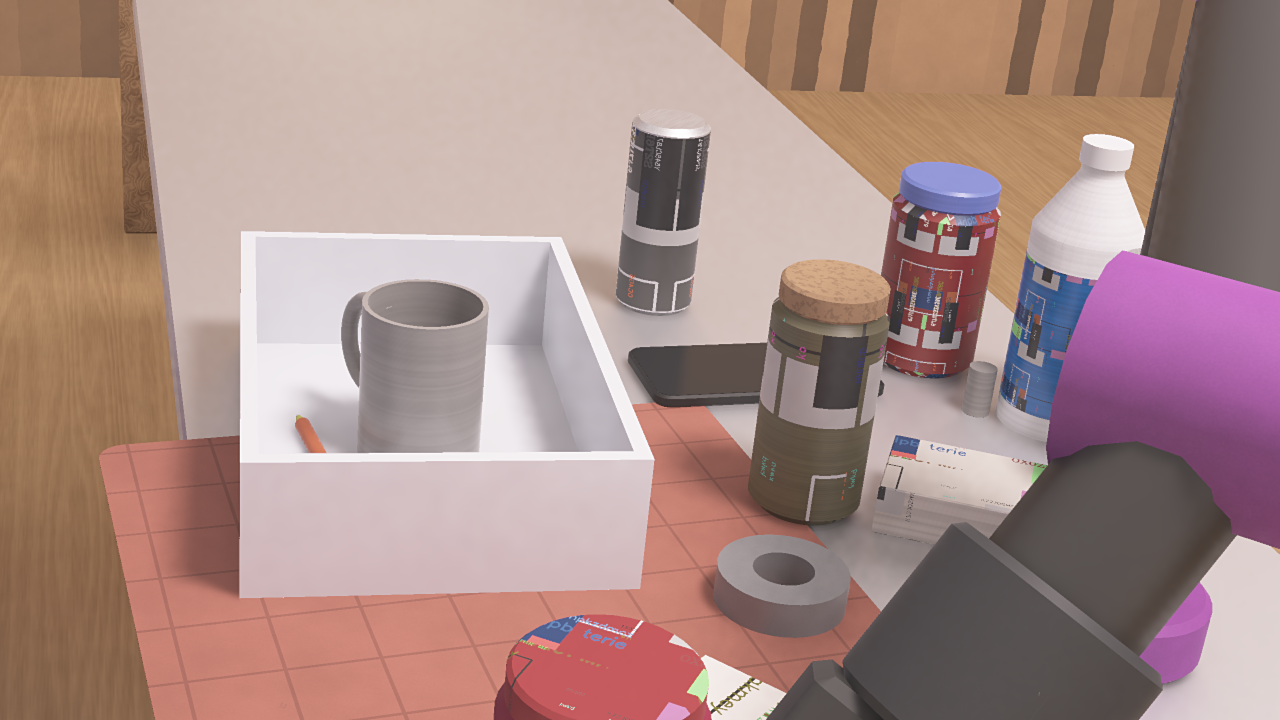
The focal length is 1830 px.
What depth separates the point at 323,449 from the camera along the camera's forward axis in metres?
1.017

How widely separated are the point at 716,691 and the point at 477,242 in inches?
17.04

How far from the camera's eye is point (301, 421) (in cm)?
104.4

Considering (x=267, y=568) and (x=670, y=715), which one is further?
(x=267, y=568)

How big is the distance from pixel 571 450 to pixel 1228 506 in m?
0.604

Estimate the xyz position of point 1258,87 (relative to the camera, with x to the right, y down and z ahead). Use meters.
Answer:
(0.207, -0.091, 0.614)

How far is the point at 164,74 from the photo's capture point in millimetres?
1660

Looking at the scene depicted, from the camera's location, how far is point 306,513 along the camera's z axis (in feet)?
2.890

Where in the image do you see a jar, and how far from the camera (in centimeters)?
[938,266], 117.1 centimeters

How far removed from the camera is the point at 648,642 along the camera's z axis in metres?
0.679

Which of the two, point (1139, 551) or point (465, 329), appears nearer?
point (1139, 551)

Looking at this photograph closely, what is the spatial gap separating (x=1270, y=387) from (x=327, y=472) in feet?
1.663

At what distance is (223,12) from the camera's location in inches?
73.66

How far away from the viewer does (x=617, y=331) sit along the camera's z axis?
48.49 inches

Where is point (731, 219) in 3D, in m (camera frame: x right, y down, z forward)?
(0.073, -0.111, 1.453)

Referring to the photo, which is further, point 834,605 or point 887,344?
point 887,344

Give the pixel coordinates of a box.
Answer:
[947,489]

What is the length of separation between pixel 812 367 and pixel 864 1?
3241 mm

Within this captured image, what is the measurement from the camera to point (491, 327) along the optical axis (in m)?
1.179
